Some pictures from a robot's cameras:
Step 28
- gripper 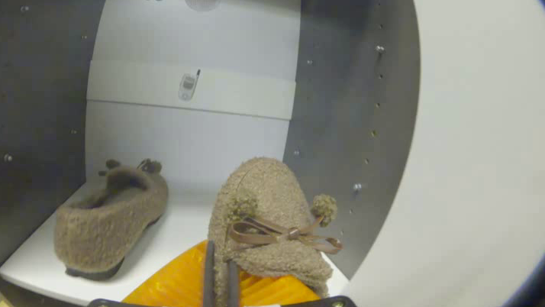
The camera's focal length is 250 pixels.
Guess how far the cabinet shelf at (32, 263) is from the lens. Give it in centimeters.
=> 11.8 cm
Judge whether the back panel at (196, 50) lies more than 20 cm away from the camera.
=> Yes
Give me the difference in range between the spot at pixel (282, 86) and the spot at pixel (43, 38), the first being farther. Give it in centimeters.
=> 26.7 cm
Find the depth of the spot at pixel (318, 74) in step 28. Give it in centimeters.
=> 33.9 cm
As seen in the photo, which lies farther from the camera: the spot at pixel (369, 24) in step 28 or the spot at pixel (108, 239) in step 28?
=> The spot at pixel (369, 24) in step 28
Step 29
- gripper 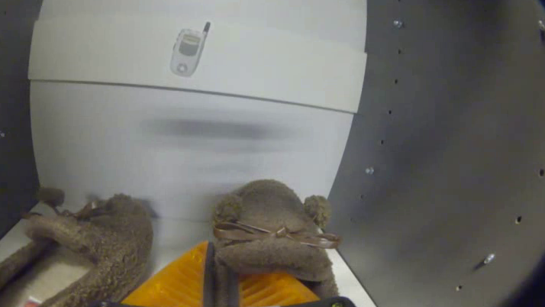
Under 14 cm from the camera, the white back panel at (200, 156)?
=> No
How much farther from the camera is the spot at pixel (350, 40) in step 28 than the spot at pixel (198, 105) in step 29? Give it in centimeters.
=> 5.1 cm
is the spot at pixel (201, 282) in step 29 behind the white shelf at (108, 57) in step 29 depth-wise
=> No
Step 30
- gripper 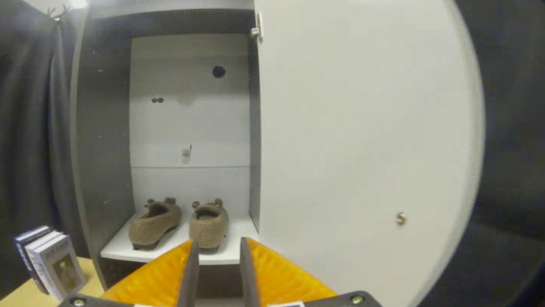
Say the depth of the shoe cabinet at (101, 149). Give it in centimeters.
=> 42.7 cm
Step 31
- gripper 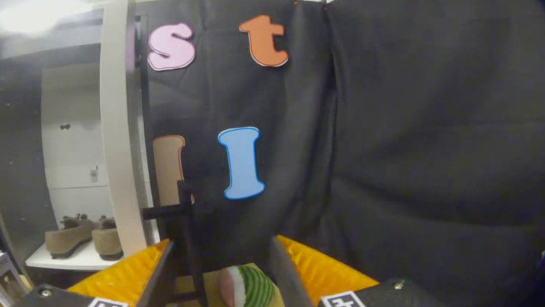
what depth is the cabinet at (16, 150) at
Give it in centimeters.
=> 35.5 cm
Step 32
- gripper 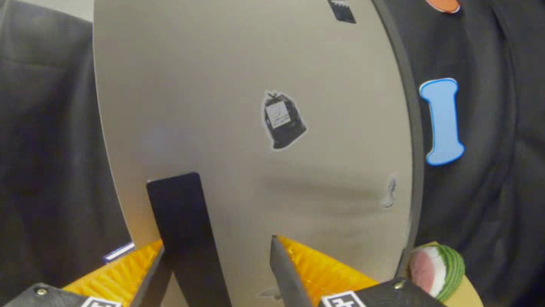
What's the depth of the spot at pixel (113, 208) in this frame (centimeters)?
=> 75.4 cm
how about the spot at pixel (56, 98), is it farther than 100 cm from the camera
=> No
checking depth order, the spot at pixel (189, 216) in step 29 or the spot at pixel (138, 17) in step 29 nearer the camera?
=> The spot at pixel (138, 17) in step 29
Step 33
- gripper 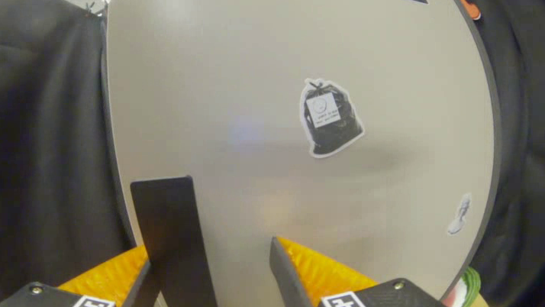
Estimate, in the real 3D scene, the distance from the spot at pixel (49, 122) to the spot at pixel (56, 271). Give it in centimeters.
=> 50.6 cm
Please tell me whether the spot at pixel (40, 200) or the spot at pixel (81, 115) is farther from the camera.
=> The spot at pixel (81, 115)
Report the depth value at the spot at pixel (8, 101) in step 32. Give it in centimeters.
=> 38.9 cm
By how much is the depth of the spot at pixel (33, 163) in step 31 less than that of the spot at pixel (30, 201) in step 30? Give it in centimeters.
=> 13.8 cm
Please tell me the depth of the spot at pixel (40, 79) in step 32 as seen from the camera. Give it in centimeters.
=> 50.2 cm
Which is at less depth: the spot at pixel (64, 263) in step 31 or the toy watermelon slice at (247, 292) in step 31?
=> The spot at pixel (64, 263) in step 31
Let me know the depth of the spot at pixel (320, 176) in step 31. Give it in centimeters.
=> 100.7 cm
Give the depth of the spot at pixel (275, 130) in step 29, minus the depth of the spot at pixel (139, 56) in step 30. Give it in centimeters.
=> -36.3 cm
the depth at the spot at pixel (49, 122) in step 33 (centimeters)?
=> 49.5 cm
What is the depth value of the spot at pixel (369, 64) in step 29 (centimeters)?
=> 23.1 cm
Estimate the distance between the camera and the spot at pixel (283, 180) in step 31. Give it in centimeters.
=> 97.1 cm
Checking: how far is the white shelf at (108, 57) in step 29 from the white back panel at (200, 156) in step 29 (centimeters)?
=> 13.7 cm
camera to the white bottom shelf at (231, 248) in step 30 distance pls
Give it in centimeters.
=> 47.7 cm
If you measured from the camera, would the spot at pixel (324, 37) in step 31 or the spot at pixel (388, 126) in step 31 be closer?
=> The spot at pixel (388, 126) in step 31
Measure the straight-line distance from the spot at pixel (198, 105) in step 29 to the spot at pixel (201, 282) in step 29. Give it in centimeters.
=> 16.6 cm
